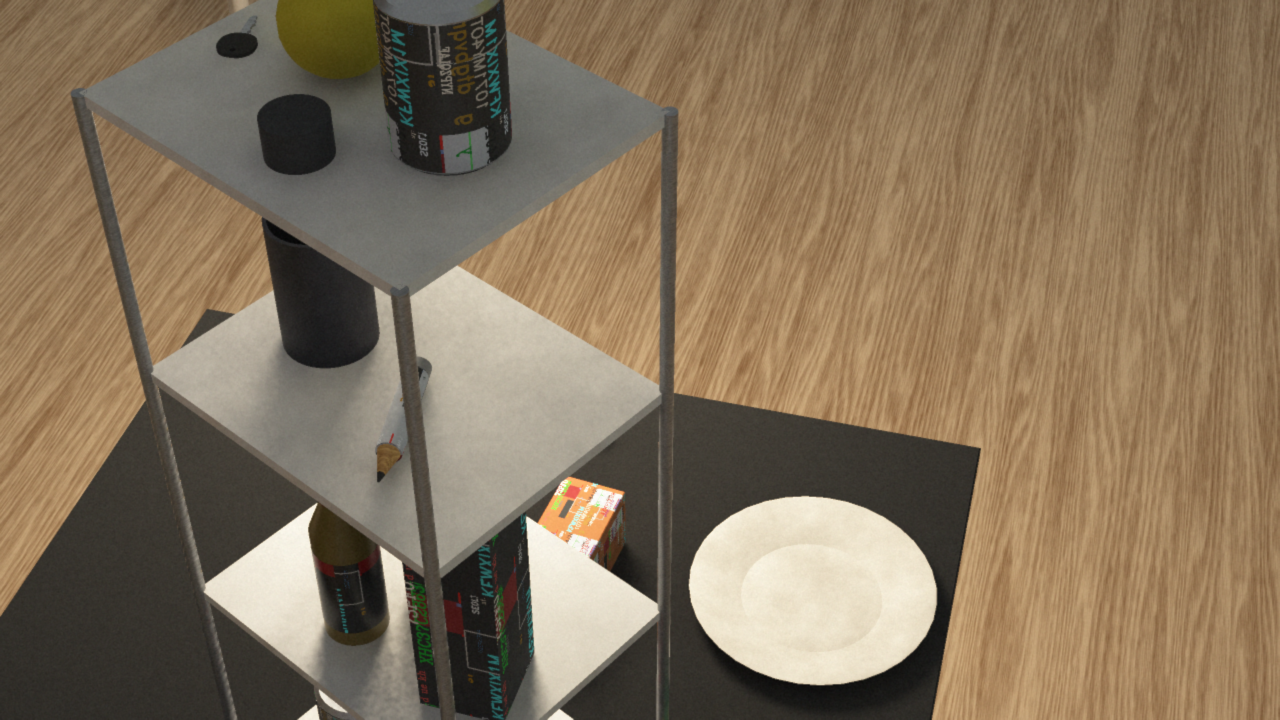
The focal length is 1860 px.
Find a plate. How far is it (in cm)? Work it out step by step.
Location: (813, 590)
Endpoints: (690, 591), (935, 591)
Apparent size = 935 - 690 = 245 px
Actual size ≈ 23.3 cm
Distance = focal length * actual size / apparent size = 1860 * 23.3 / 245 = 176.9 cm
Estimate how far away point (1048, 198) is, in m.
3.462
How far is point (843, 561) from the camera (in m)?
1.816
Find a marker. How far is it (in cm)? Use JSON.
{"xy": [395, 425], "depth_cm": 125.0}
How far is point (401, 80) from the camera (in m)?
1.054
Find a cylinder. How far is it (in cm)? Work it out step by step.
Location: (296, 134)
Endpoints: (290, 95), (303, 174)
Apparent size = sqrt((303 - 290)^2 + (174 - 95)^2) = 80 px
Actual size ≈ 5.0 cm
Distance = focal length * actual size / apparent size = 1860 * 5.0 / 80 = 116.2 cm
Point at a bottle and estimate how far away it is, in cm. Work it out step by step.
Location: (348, 579)
Endpoints: (316, 577), (382, 566)
Apparent size = sqrt((382 - 316)^2 + (577 - 566)^2) = 67 px
Actual size ≈ 4.9 cm
Distance = focal length * actual size / apparent size = 1860 * 4.9 / 67 = 136.0 cm
